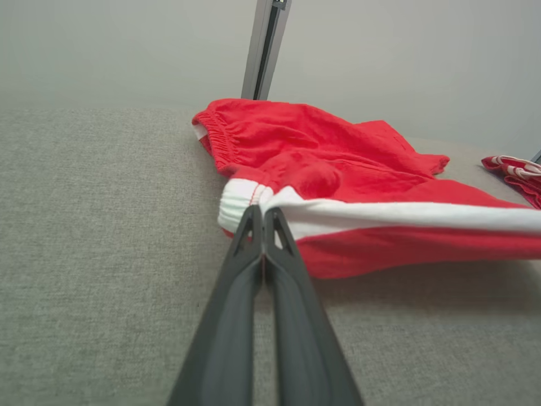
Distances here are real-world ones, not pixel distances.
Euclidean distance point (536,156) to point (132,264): 127.0 centimeters
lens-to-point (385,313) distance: 17.9 centimeters
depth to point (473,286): 21.1 centimeters
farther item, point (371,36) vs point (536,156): Point (536,156)
